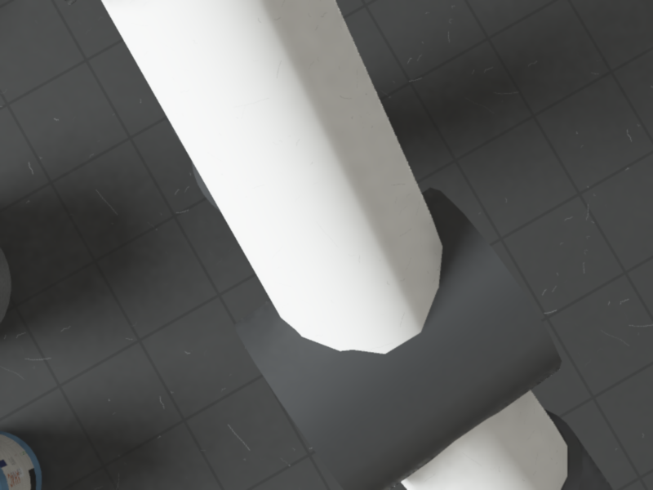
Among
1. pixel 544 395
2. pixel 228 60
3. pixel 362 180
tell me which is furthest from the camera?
pixel 544 395

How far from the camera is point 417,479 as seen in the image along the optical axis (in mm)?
374

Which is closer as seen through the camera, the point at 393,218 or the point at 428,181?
the point at 393,218

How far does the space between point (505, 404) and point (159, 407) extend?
44.0cm

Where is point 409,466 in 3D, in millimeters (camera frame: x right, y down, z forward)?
(23, 60, 349)

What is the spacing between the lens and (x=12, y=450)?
731 mm

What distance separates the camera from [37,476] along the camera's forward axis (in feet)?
2.475

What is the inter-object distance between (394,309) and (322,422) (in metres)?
0.035

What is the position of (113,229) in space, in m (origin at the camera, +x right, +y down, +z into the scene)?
(-0.129, -0.010, 0.775)

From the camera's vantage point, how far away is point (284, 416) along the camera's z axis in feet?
2.520

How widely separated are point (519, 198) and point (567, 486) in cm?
40.0

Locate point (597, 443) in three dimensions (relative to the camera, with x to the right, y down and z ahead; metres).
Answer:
(0.162, 0.119, 0.767)

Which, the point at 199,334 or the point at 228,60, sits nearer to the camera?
the point at 228,60

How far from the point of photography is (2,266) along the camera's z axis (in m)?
0.757

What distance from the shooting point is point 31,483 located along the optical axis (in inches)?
29.07

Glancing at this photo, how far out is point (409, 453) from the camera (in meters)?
0.345

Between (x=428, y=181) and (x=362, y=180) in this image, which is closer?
(x=362, y=180)

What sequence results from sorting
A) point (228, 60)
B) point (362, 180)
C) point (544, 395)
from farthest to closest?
1. point (544, 395)
2. point (362, 180)
3. point (228, 60)

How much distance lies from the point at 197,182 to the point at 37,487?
0.668 feet

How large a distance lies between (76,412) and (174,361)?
2.59 inches

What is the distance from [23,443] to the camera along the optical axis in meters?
0.761

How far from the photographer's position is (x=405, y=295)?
0.328m

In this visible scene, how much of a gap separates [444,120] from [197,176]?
15.5 centimetres
